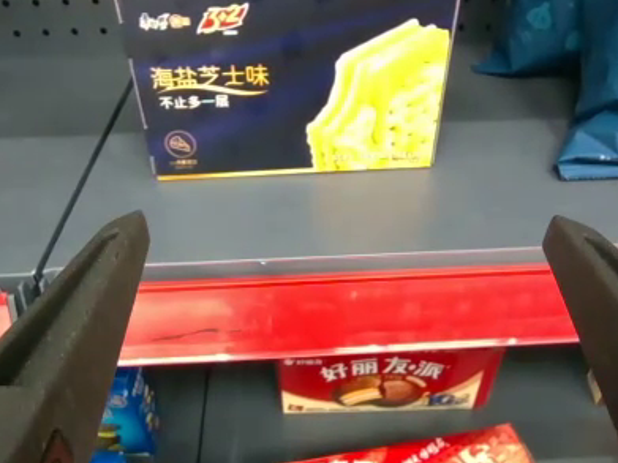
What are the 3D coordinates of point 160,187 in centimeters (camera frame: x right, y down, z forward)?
(-9.0, -2.7, 31.3)

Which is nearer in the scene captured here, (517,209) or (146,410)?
(517,209)

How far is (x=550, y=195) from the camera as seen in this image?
0.298 meters

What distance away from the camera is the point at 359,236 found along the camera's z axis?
27.3 cm

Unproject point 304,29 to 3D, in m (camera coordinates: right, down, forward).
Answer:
(-0.003, -0.109, 0.280)

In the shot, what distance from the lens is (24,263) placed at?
10.17 inches

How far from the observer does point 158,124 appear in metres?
0.302

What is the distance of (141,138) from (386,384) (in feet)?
1.365

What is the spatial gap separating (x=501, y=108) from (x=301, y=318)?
24.3cm

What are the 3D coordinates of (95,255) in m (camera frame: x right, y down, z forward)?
(-0.043, 0.005, 0.105)

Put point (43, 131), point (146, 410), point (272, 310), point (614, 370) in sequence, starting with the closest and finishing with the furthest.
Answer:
point (614, 370) < point (272, 310) < point (43, 131) < point (146, 410)

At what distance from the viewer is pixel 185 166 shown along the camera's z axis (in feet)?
1.049

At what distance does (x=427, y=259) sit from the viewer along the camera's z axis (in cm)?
26.1

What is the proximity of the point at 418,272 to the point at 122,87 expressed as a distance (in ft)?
0.972

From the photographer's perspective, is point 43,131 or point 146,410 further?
point 146,410

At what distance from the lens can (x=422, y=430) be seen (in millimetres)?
615

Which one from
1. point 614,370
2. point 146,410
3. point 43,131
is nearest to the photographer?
point 614,370

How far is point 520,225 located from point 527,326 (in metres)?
0.054

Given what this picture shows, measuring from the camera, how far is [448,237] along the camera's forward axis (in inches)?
10.65

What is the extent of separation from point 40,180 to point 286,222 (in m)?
0.158

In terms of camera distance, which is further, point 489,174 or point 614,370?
point 489,174

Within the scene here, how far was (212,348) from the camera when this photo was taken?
25.7 centimetres

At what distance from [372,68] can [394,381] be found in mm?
424
